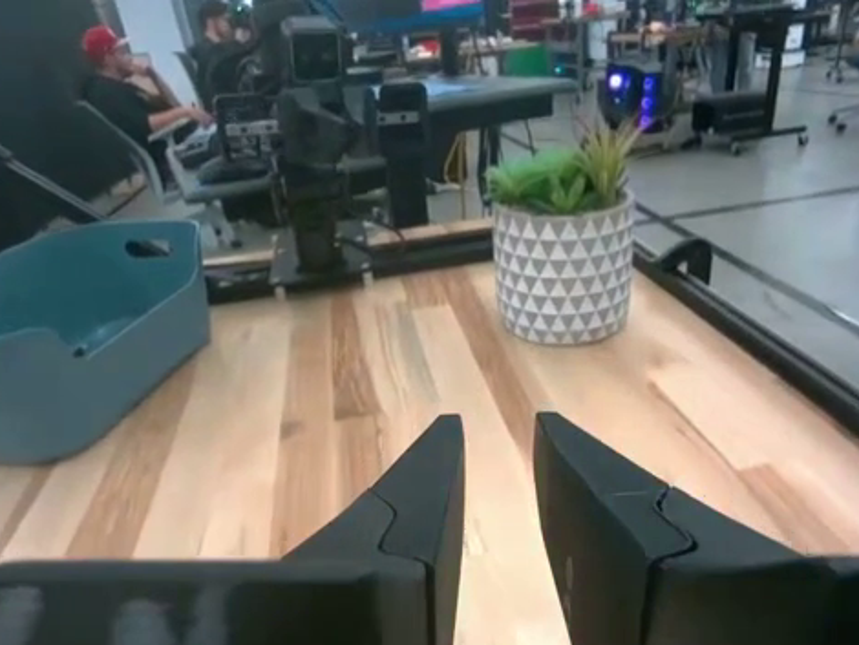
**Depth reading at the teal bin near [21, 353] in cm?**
roughly 41.5 centimetres

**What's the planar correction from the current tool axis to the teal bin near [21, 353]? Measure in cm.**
30.9 centimetres left, 10.4 centimetres down

